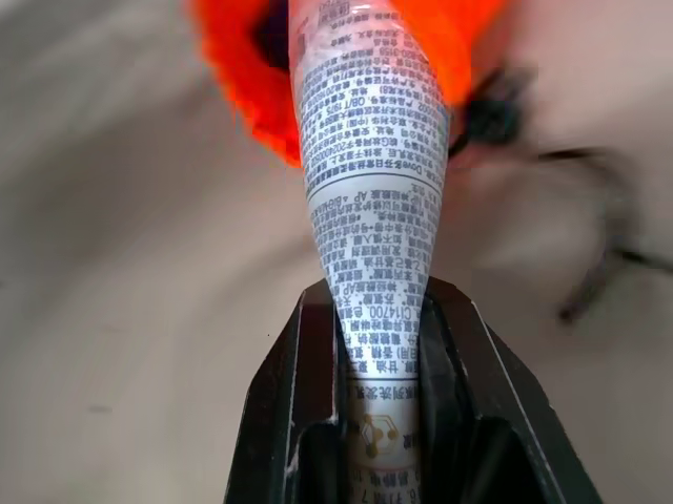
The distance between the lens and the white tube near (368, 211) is 73 millimetres.
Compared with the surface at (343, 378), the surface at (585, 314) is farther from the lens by 34 millimetres.
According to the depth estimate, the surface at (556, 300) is 102 millimetres from the camera.
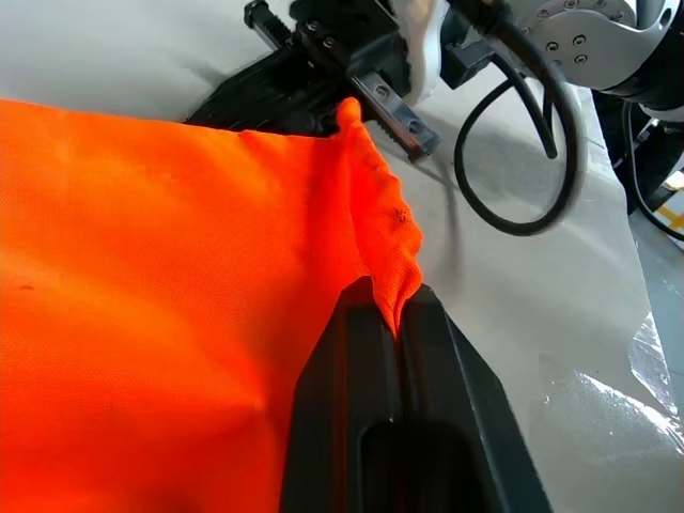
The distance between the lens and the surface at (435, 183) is 233 millimetres.
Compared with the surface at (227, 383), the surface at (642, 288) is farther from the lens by 145 millimetres.
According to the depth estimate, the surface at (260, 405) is 87 millimetres from the camera.
